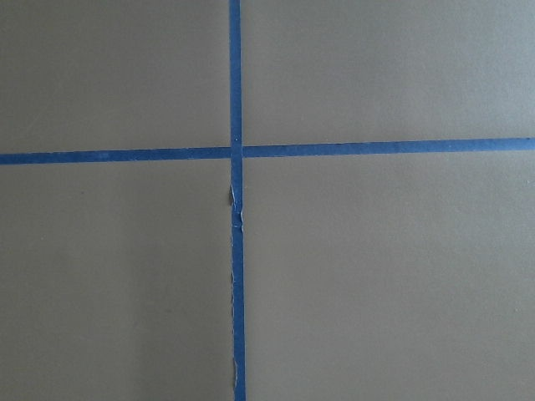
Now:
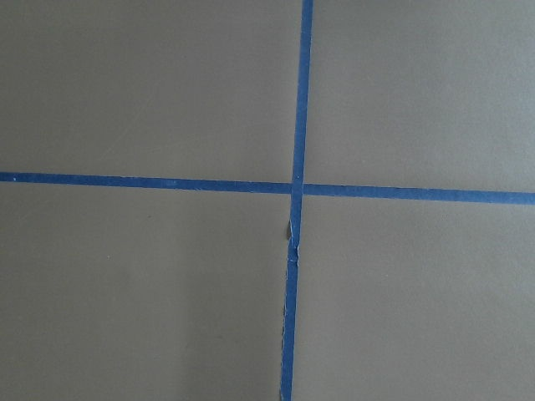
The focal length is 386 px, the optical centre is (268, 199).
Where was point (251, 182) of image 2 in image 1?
[187, 148]
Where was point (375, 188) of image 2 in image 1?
[316, 145]
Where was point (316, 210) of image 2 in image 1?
[257, 172]
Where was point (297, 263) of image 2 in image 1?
[241, 229]
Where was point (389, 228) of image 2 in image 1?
[332, 185]
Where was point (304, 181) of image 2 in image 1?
[243, 144]
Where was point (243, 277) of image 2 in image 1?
[187, 248]
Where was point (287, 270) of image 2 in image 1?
[231, 236]
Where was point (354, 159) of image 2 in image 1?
[292, 117]
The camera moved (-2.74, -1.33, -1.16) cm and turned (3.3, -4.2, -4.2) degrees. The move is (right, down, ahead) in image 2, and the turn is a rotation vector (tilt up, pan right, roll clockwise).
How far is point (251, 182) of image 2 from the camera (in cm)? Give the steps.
Same point in image 1: (187, 148)
Lens distortion: small
With the camera's turn undone = (187, 148) rotated by (-3.3, 4.2, 4.2) degrees = (220, 166)
Shift in x = 220 - 251 = -31 px
Pixels from centre = 220 - 268 = -48 px
Depth = (focal length · move right - pixels from centre · move ahead) / shift = (386 · (-2.74) - (-48) · (-1.16)) / (-31) = (-1057.64 - 55.68) / (-31) = -1113.32 / (-31) = 35.9 cm
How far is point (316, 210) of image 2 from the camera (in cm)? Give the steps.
Same point in image 1: (257, 172)
Lens distortion: small
With the camera's turn undone = (257, 172) rotated by (-3.3, 4.2, 4.2) degrees = (286, 195)
Shift in x = 286 - 316 = -30 px
Pixels from centre = 286 - 268 = 18 px
Depth = (focal length · move right - pixels from centre · move ahead) / shift = (386 · (-2.74) - 18 · (-1.16)) / (-30) = (-1057.64 - (-20.88)) / (-30) = -1036.76 / (-30) = 34.6 cm
